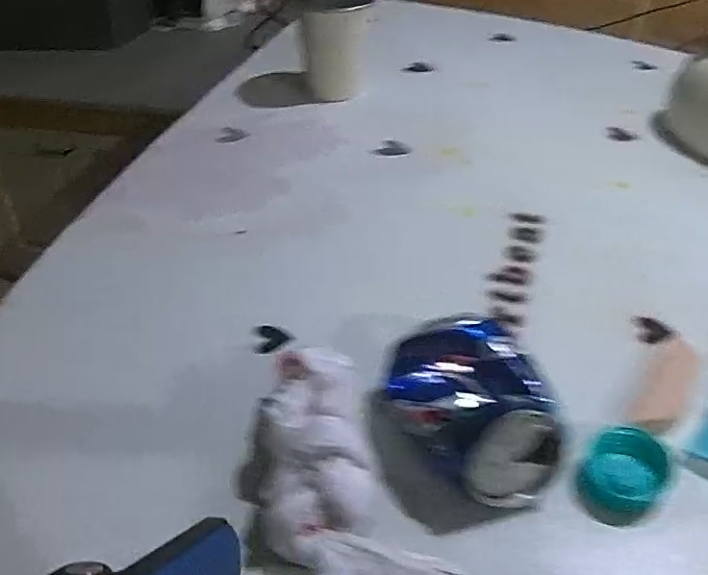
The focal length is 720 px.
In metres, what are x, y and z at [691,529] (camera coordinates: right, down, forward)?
(0.176, 0.127, 0.333)

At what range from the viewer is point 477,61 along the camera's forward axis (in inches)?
31.49

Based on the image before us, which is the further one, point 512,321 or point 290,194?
point 290,194

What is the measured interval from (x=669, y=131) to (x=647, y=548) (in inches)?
19.62

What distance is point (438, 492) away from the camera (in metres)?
0.360

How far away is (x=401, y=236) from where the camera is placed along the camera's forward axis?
0.532 metres

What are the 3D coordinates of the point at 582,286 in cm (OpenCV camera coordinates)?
(16.0, -0.2, 48.7)

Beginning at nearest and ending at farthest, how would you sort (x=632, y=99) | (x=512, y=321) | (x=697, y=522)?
(x=697, y=522) < (x=512, y=321) < (x=632, y=99)

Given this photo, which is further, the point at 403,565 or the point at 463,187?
the point at 463,187

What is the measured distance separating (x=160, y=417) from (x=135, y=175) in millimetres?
281

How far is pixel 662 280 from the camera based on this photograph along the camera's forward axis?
19.44 inches

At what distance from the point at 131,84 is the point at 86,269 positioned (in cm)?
87.7

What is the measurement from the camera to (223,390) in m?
0.417

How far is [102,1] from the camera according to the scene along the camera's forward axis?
4.404ft

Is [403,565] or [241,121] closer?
[403,565]

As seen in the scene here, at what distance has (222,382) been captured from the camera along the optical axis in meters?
0.422

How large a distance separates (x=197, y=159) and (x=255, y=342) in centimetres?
24.4

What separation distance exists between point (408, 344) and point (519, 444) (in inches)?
3.29

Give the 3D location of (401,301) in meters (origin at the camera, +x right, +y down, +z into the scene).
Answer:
(0.031, 0.009, 0.476)

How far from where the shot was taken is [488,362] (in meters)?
0.369

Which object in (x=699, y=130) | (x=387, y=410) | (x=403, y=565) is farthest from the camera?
(x=699, y=130)

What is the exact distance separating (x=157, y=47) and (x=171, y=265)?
1.051 meters

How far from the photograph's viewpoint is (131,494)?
361 millimetres
